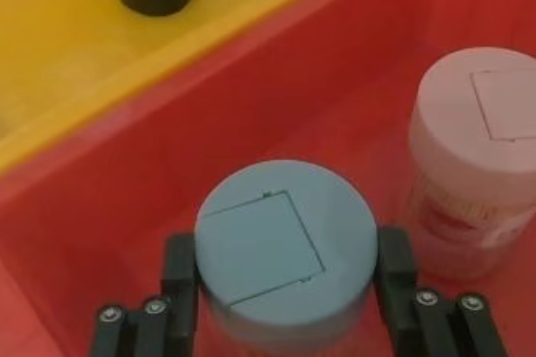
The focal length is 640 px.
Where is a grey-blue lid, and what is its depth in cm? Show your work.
Position in the image: (286, 244)
Opposite edges: (286, 160), (286, 352)
Apparent span = 352 - 160 = 192 px
Physical span ≈ 5.0 cm
Distance = focal length × physical span / apparent span = 640 × 5.0 / 192 = 16.7 cm
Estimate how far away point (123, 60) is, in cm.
32.5
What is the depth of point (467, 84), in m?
0.20
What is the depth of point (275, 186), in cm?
17.2
